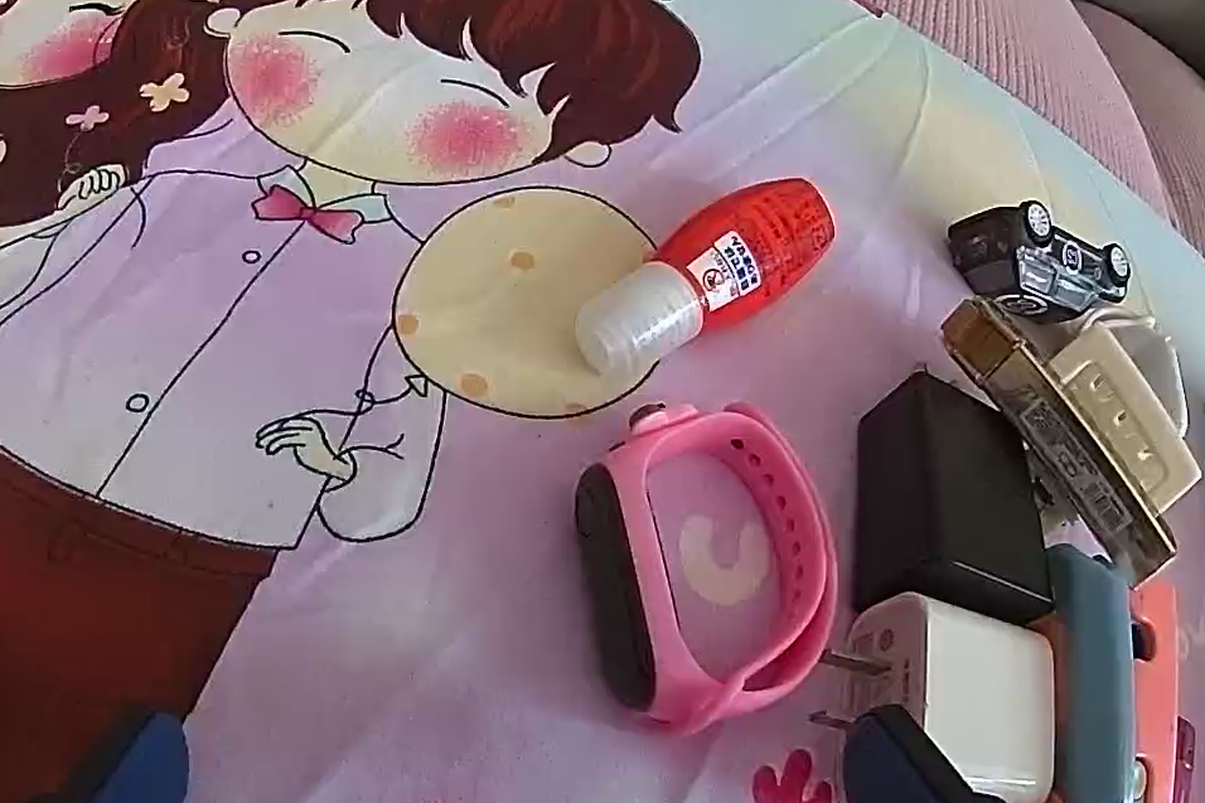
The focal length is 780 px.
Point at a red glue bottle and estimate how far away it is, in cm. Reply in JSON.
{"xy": [750, 246], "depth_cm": 16.5}
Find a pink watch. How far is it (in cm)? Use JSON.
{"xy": [652, 667], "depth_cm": 12.5}
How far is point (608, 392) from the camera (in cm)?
16.5
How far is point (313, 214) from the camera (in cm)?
16.6
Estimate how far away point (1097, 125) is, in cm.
33.7
